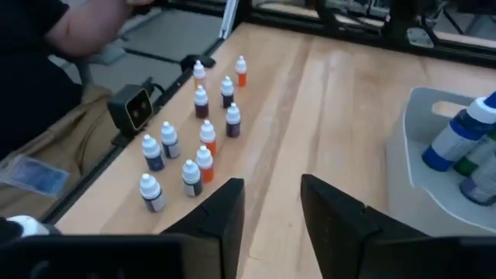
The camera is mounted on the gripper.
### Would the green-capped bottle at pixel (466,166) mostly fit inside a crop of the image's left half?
No

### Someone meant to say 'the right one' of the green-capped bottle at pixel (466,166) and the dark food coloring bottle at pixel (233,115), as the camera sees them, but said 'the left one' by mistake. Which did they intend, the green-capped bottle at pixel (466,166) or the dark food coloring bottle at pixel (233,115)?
The green-capped bottle

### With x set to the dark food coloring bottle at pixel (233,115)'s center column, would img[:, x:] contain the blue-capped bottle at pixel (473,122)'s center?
Yes

